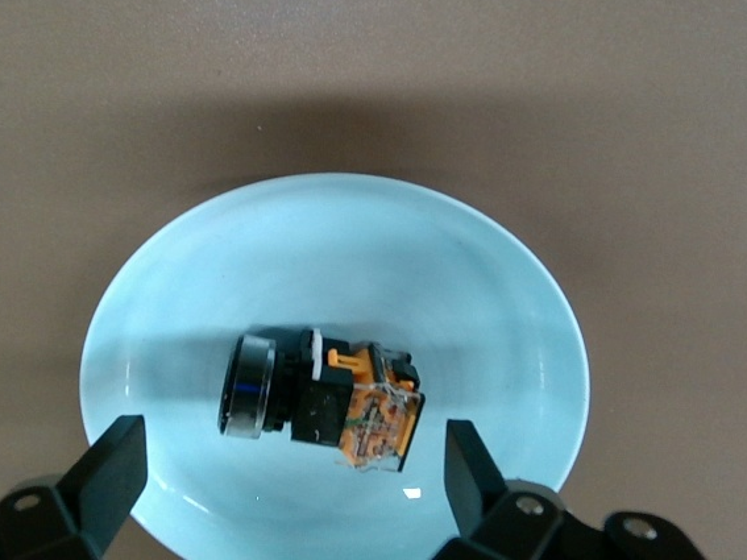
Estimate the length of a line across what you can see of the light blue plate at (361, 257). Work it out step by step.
Actual size ≈ 17.8 cm
Edge pixels: (82, 366), (586, 366)
Size in the image = 586 - 82 = 504 px
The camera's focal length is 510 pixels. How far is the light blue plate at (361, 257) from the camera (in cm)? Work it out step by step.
Depth = focal length · actual size / size in the image = 510 · 17.8 / 504 = 18.0 cm
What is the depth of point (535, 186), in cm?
17.8
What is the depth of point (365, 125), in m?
0.171
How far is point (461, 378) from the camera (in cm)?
20.1
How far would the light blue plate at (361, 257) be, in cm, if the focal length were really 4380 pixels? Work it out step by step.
Depth = focal length · actual size / size in the image = 4380 · 17.8 / 504 = 154.7 cm
